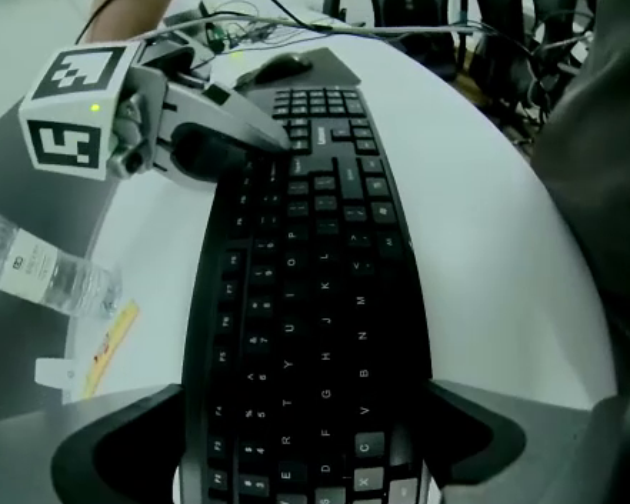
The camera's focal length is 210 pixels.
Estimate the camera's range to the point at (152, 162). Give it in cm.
16 cm

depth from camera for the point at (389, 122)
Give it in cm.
22 cm

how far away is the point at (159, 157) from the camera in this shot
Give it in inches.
6 in

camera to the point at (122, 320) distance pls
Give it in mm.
177 mm

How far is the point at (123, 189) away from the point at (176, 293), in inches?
12 in

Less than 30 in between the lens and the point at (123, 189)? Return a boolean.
True

